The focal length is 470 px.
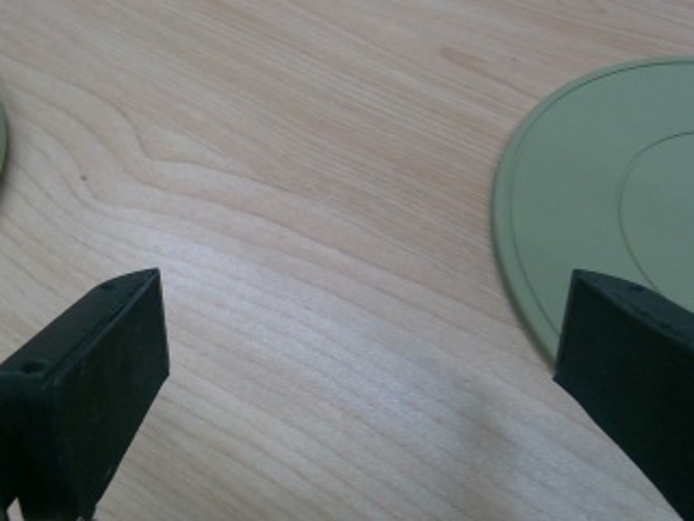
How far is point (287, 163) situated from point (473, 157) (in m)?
0.07

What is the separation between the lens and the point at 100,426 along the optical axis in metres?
0.07

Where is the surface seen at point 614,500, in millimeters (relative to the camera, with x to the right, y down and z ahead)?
(69, 62, 125)

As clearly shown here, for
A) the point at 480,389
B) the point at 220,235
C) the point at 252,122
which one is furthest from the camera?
the point at 252,122

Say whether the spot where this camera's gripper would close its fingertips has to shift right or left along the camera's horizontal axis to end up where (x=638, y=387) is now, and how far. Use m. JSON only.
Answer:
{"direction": "right", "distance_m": 0.043}

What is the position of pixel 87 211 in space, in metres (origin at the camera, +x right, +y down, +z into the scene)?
(-0.094, -0.018, 0.166)

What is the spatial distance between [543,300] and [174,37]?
0.19 metres

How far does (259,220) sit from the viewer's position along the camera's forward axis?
164 millimetres

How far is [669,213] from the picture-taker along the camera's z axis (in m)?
0.16

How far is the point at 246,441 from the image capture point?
0.431 ft

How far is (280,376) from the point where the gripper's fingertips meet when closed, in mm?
45

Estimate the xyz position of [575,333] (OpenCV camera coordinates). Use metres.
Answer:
(0.043, 0.014, 0.090)

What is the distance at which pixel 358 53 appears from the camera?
7.89 inches

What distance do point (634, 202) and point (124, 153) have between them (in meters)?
0.18

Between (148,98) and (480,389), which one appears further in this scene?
(148,98)

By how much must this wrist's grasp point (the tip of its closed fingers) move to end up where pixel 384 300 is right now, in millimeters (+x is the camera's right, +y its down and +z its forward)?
(9, 6, 37)

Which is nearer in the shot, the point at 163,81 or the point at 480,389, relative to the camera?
the point at 480,389

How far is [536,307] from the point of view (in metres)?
0.14

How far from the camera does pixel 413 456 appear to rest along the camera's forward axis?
13.0 centimetres

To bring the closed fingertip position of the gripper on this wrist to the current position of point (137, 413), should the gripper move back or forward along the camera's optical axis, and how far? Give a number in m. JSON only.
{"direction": "back", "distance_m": 0.033}

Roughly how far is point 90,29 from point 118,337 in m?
0.20

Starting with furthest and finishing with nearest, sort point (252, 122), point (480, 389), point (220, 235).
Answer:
point (252, 122)
point (220, 235)
point (480, 389)

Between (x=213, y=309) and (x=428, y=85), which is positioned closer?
(x=213, y=309)

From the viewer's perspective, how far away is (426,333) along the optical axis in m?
0.14

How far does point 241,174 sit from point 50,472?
128 mm

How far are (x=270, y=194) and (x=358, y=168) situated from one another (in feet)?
0.11

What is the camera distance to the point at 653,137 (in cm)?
17.0
